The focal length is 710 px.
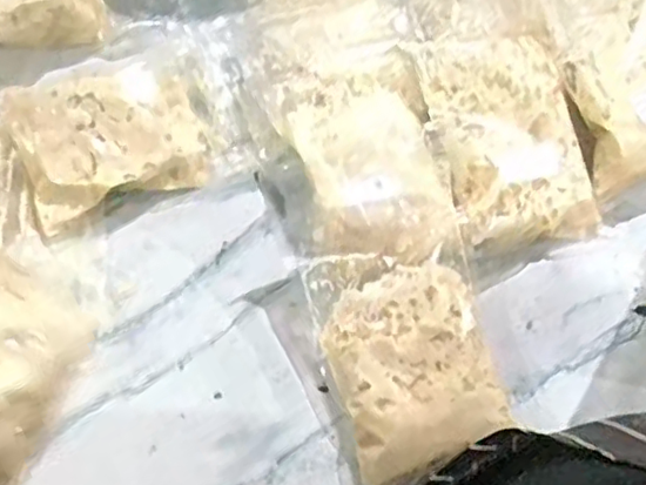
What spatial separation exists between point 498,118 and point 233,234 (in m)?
0.234

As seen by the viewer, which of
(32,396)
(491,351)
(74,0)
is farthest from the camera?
(74,0)

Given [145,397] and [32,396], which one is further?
[145,397]

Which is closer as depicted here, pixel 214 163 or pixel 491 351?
pixel 491 351

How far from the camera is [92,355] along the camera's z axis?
0.553m

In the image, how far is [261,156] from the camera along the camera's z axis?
60.5 centimetres

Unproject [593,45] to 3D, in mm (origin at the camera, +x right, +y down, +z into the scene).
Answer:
(216, -157, 566)

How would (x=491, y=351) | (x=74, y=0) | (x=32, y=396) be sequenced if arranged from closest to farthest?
1. (x=32, y=396)
2. (x=491, y=351)
3. (x=74, y=0)

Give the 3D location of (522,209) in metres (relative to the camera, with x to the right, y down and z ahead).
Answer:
(0.155, -0.026, 0.553)

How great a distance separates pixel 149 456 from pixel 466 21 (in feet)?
1.385

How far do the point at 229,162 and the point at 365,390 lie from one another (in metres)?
0.224

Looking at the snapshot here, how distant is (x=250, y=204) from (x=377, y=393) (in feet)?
0.617

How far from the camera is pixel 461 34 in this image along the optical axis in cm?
57.8

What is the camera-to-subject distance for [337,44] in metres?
0.585

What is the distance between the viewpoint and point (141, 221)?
591mm

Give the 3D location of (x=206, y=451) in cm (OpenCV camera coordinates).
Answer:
(-8.8, 15.7, 53.8)

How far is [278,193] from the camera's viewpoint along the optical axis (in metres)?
0.592

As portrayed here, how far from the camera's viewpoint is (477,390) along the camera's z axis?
519mm

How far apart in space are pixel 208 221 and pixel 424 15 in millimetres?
246

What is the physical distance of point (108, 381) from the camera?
0.549m

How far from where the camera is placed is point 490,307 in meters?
0.557

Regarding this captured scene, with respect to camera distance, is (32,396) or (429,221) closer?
(32,396)

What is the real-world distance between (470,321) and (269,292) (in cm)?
15.8
